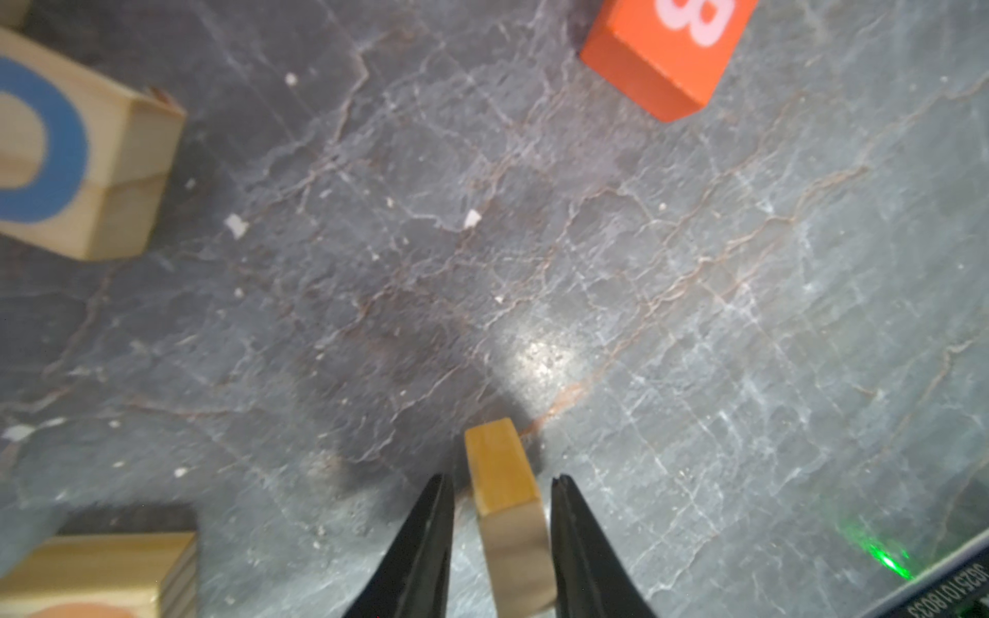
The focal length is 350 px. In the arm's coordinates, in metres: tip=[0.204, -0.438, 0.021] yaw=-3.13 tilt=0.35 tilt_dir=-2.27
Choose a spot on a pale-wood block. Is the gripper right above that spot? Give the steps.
Pale-wood block: at (498, 454)
Spot straight below the gripper: (499, 495)
Gap right in the image: about -0.001 m
Gap up in the image: about 0.015 m
Image right, in the arm's axes = (cos(yaw), sin(yaw)) = (cos(-3.13), sin(-3.13)) = (-1.000, -0.012)
Image up, in the arm's axes = (-sin(yaw), cos(yaw)) = (0.012, -1.000)
Move = gap right * image right + gap up * image up = -0.001 * (-1.000, -0.012) + 0.015 * (0.012, -1.000) = (0.001, -0.015) m
Goal = tip + move = (0.204, -0.438) + (0.001, -0.015) = (0.205, -0.453) m
Length of the move = sqrt(0.001^2 + (-0.015)^2) = 0.015 m
Lined up (within 0.02 m)? 0.015 < 0.02, so yes
